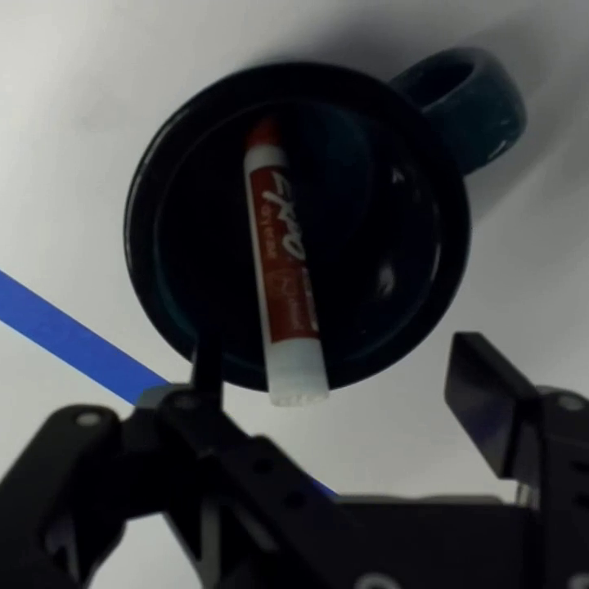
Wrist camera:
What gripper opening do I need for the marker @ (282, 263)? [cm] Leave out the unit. 1.7
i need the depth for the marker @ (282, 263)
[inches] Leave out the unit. 7.7
